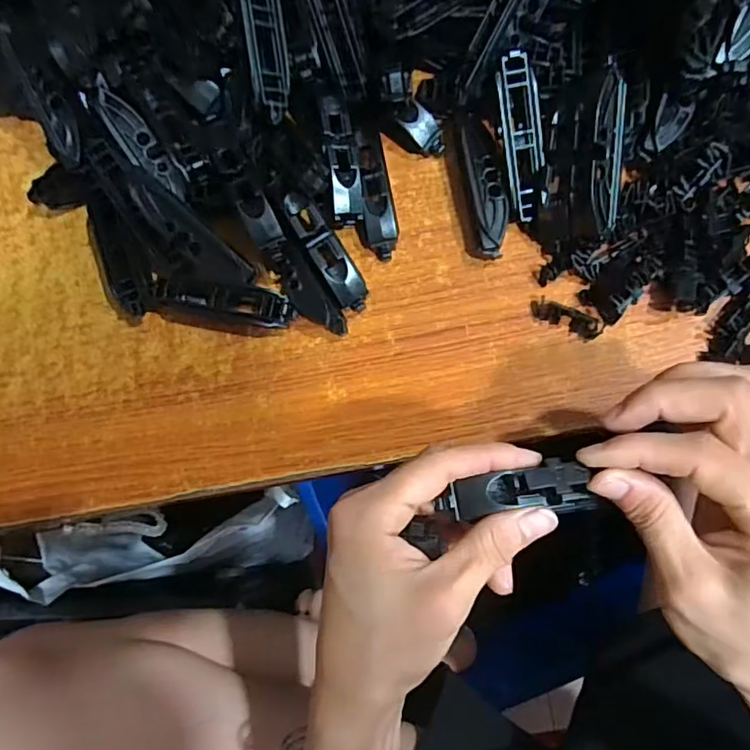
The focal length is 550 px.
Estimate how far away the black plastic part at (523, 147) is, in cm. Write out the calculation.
Endpoints: (512, 49), (531, 224)
True size: about 8.8 cm
Size in pixels = sqrt((531 - 512)^2 + (224 - 49)^2) = 176 px
Distance = focal length * true size / size in pixels = 550 * 8.8 / 176 = 27.5 cm
